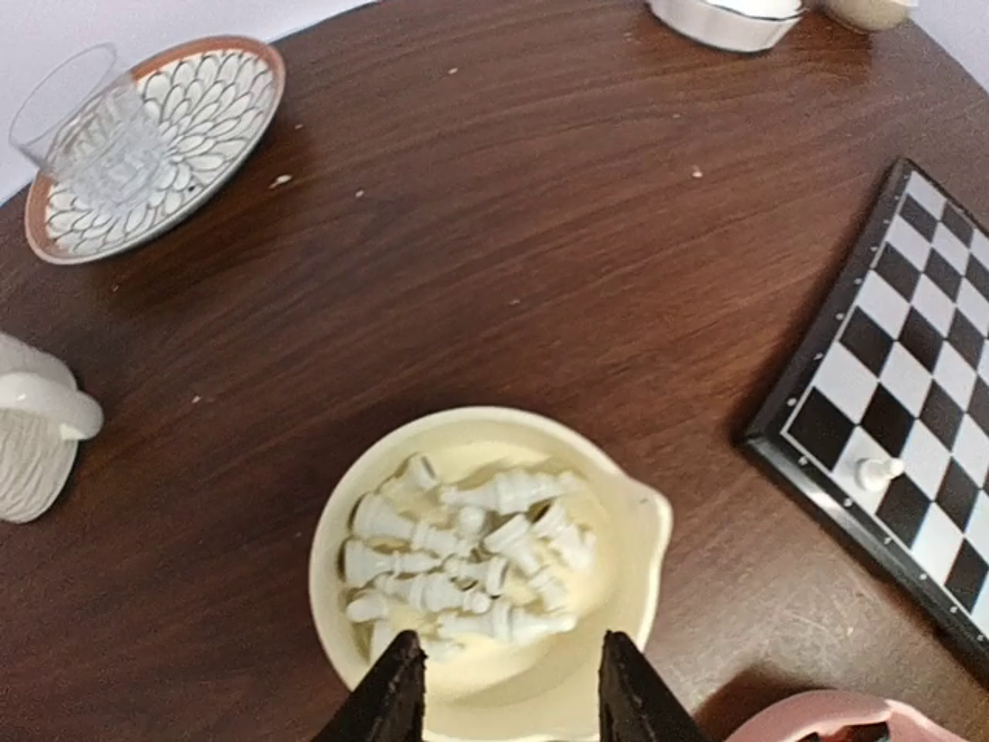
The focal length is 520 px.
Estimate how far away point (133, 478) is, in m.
0.219
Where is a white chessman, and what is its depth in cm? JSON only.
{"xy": [513, 490], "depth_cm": 19.7}
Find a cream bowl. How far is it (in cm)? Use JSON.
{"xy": [499, 691], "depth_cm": 18.5}
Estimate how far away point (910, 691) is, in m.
0.183
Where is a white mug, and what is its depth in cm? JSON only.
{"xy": [56, 408], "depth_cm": 17.4}
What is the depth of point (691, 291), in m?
0.256
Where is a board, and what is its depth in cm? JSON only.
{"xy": [884, 379], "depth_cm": 22.3}
